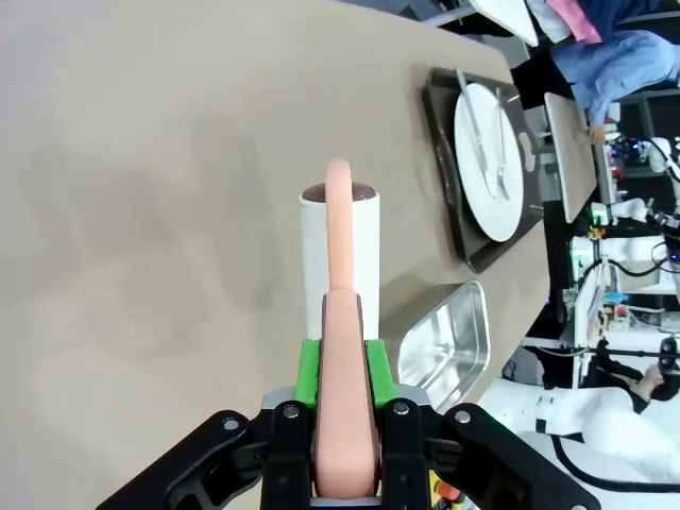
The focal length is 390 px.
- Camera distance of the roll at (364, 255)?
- Approximately 7.4 in
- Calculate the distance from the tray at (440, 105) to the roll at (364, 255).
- Approximately 14.6 in
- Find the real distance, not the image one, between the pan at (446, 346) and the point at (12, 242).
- Approximately 18.9 in
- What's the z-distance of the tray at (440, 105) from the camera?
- Approximately 18.6 in
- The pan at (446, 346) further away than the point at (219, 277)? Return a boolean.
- True
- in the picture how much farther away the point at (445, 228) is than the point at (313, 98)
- Approximately 6.0 in
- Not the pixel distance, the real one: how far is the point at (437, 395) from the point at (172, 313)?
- Approximately 12.5 in
